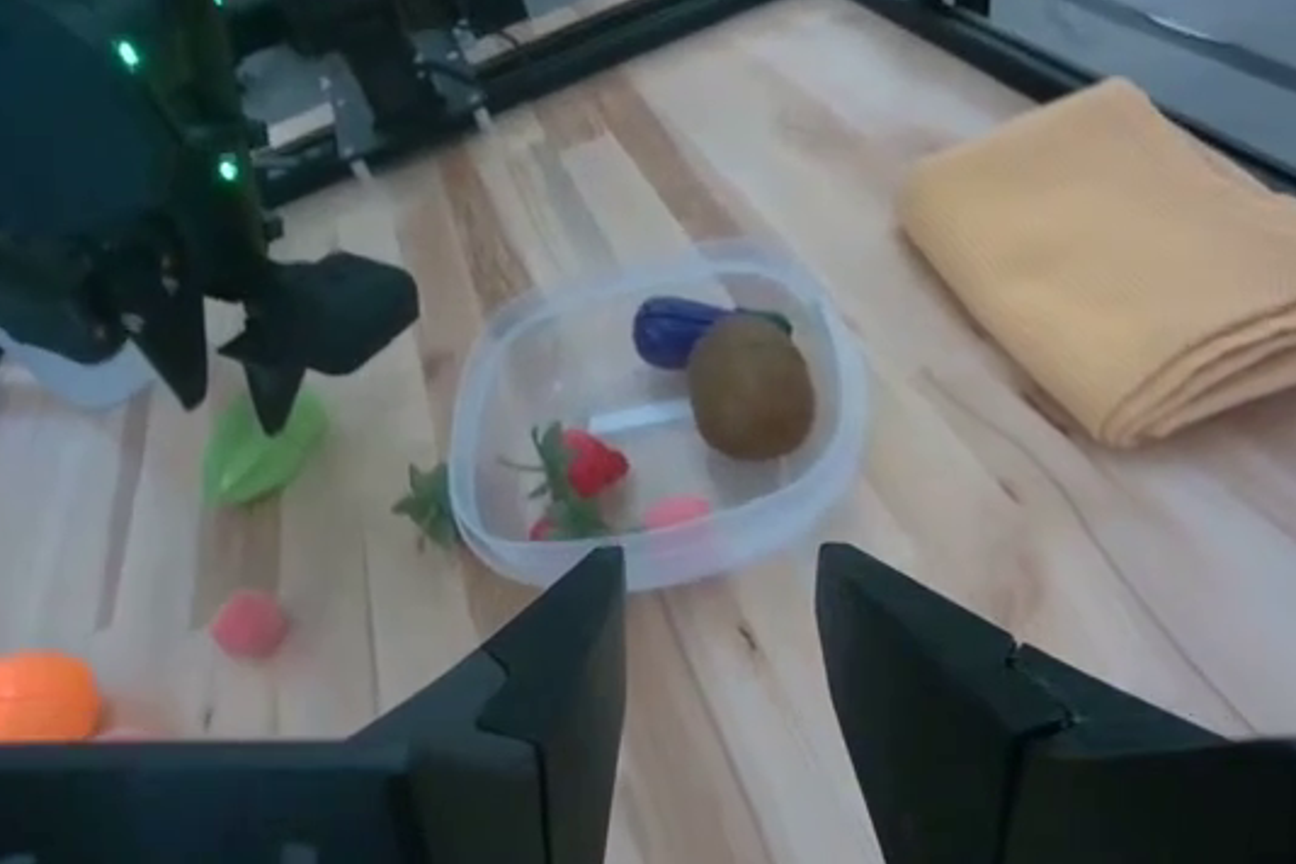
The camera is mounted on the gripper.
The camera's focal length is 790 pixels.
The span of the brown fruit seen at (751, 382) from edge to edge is 0.05 metres.
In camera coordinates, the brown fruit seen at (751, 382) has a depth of 0.31 metres.
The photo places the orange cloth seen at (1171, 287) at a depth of 0.32 metres.
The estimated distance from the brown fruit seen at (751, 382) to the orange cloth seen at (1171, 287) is 0.17 metres.
